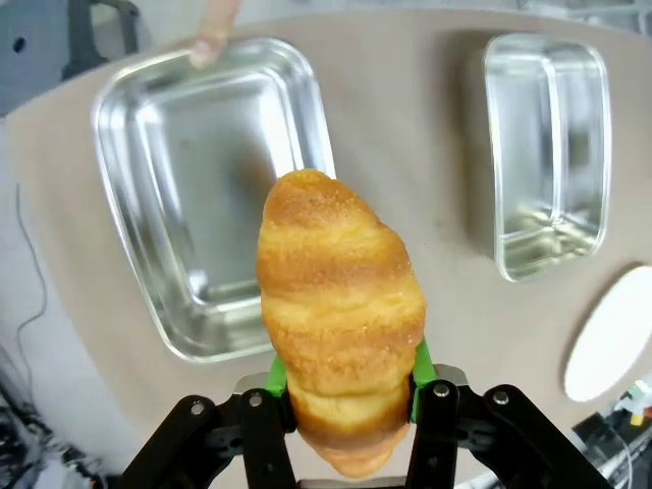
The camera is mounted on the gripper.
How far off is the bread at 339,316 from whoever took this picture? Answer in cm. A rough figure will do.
That's 11cm.

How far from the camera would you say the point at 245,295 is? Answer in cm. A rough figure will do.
Somewhere near 27cm.

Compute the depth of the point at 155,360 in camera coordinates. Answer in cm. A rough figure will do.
Around 28cm.

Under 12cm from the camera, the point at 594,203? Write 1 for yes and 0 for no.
0

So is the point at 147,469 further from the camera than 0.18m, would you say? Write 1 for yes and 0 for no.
0

